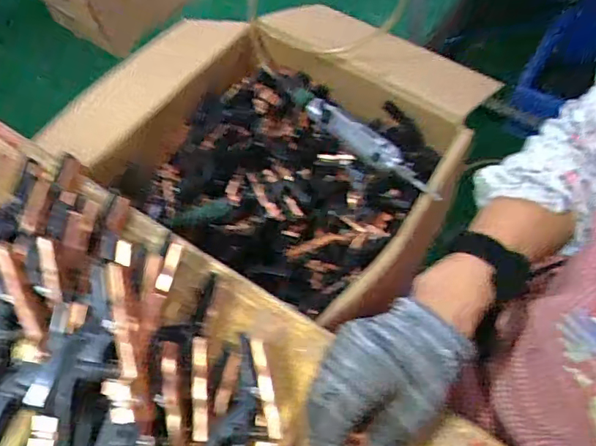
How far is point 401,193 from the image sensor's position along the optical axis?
67.3 centimetres

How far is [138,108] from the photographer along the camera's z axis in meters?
0.829

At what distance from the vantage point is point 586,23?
133.3 cm

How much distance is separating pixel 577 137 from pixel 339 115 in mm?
325

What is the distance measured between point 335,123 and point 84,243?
1.141 feet

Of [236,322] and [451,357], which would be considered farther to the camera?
[236,322]

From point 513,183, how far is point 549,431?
18.6 cm

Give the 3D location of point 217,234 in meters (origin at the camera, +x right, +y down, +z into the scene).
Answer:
(-0.106, 0.015, 0.676)

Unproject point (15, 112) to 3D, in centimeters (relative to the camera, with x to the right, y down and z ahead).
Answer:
(-107.7, -42.0, 195.2)

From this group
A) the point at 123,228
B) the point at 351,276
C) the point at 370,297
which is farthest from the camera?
the point at 351,276

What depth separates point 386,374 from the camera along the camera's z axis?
0.312 m

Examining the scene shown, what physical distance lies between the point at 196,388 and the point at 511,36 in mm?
1559

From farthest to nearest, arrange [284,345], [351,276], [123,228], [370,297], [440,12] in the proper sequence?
1. [440,12]
2. [351,276]
3. [370,297]
4. [123,228]
5. [284,345]

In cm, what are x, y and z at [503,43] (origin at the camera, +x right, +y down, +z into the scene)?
(63.5, -55.6, 158.2)

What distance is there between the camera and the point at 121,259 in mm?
391

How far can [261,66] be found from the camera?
29.14 inches

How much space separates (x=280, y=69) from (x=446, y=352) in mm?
537

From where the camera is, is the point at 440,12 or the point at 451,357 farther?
the point at 440,12

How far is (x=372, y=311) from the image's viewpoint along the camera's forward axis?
1.779ft

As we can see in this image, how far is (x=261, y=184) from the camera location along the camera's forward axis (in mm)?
707

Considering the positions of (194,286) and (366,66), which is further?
(366,66)

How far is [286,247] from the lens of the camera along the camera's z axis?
69.2cm

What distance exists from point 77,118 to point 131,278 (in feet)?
1.881
